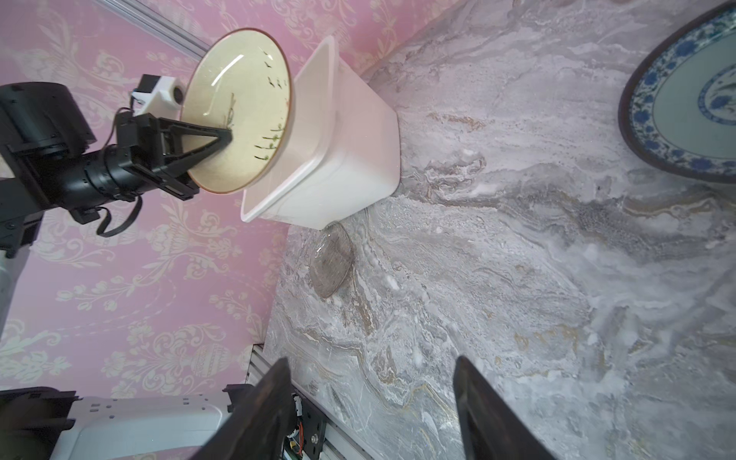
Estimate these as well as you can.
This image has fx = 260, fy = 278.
> Are the robot's fingers to the left of the cream plate near 239,111? Return a boolean.
False
> Relative to the gripper, is the white plastic bin near 347,160 on the right? Return a boolean.
False
